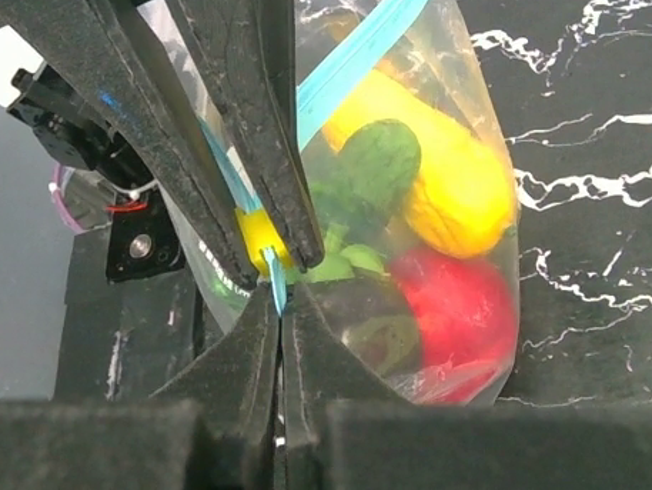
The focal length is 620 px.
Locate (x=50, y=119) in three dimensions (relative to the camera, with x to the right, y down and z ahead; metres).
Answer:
(-0.182, -0.083, 0.393)

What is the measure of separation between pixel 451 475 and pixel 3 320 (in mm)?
557

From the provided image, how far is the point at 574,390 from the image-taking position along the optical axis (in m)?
0.328

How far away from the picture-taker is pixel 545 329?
13.61 inches

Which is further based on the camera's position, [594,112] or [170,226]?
[170,226]

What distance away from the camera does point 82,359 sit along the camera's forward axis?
0.459 metres

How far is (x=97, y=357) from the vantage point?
1.488ft

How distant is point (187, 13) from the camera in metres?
0.098

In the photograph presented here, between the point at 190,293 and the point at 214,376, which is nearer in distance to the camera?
the point at 214,376

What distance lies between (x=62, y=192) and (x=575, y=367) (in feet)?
1.456

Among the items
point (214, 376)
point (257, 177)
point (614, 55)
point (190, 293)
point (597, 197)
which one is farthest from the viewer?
point (190, 293)

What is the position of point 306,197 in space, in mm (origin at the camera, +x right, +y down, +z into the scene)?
(-4, -9, 122)

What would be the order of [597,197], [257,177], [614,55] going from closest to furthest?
1. [257,177]
2. [597,197]
3. [614,55]

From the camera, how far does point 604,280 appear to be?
13.59 inches

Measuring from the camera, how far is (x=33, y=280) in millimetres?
518

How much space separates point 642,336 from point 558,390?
0.050 m

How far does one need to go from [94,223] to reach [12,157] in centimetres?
17.0

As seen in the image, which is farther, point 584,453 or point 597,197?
point 597,197

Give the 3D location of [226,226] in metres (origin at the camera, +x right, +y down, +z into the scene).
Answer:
(-0.020, -0.004, 0.121)

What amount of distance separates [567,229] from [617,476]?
354 millimetres

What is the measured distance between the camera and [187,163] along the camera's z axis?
112 mm

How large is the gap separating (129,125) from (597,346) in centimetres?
29.5

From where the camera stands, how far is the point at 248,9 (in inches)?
3.92
